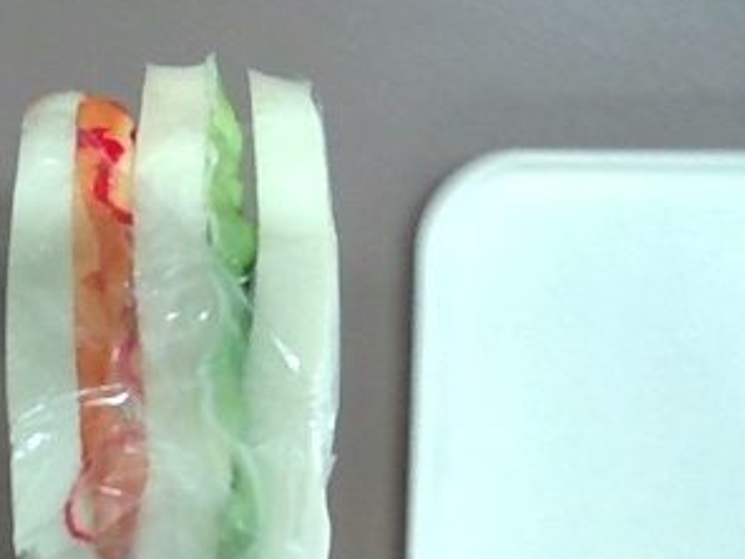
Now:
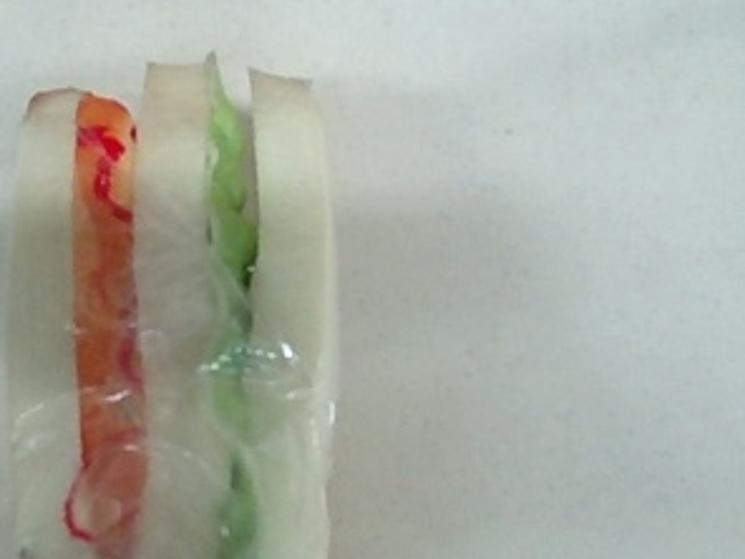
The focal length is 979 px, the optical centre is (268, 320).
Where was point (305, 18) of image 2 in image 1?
out of view
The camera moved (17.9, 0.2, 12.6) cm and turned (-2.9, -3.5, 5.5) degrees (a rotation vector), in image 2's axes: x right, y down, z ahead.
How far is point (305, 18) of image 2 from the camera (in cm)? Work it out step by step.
In image 1: out of view, so can't triangulate
Estimated depth ≈ 19.7 cm
